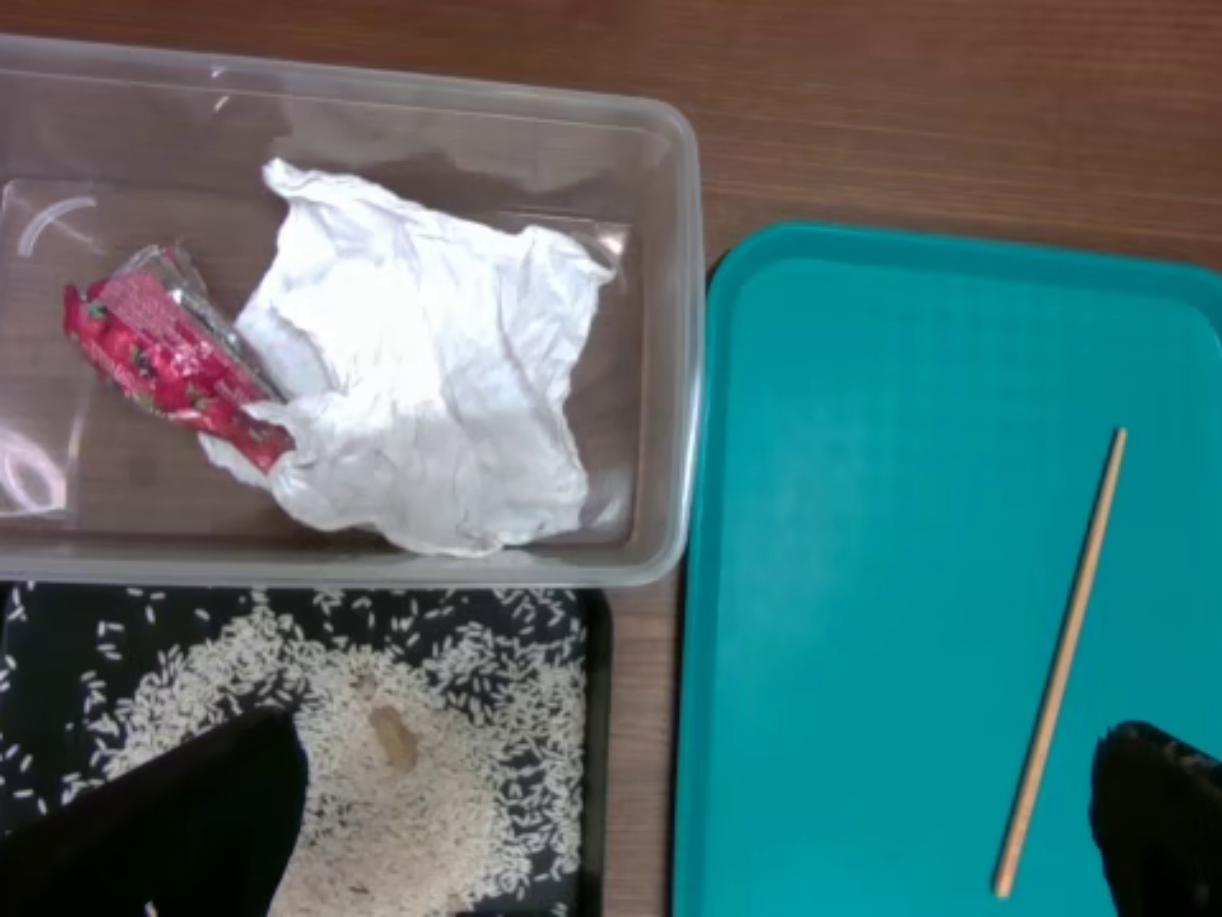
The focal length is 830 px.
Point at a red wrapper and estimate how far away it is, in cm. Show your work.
Location: (148, 329)
Edges: (134, 401), (233, 334)
Apparent size = √((233 - 134)² + (401 - 334)²) = 120 px
Actual size ≈ 4.8 cm
Distance = focal length × actual size / apparent size = 830 × 4.8 / 120 = 33.2 cm
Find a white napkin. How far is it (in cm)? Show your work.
Location: (413, 319)
Edges: (239, 330), (562, 405)
Apparent size = √((562 - 239)² + (405 - 330)²) = 332 px
Actual size ≈ 14.7 cm
Distance = focal length × actual size / apparent size = 830 × 14.7 / 332 = 36.8 cm
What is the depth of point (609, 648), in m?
0.388
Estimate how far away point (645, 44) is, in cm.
42.4
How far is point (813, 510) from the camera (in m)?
0.410
